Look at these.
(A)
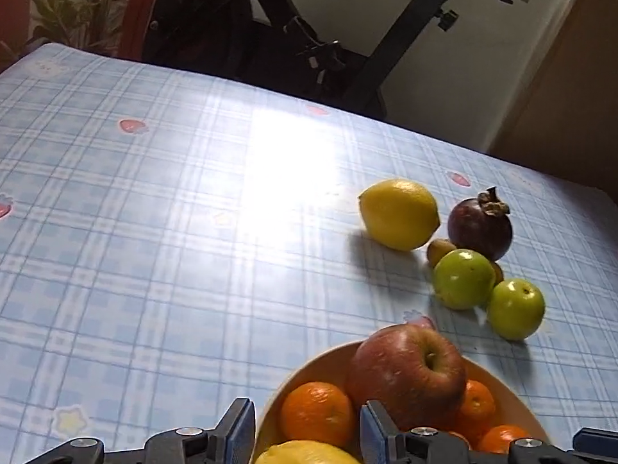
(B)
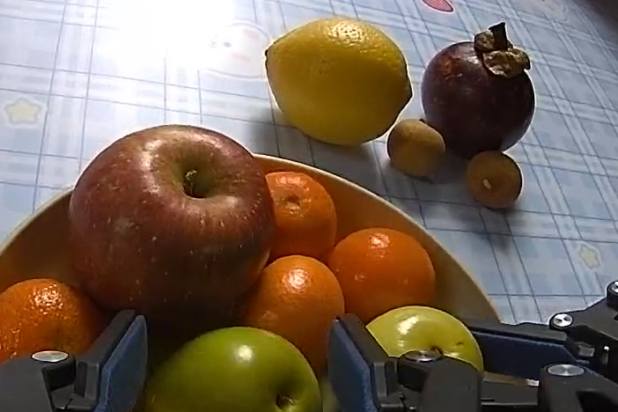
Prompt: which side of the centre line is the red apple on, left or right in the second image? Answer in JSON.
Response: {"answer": "left"}

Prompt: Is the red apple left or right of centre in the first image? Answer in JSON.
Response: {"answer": "right"}

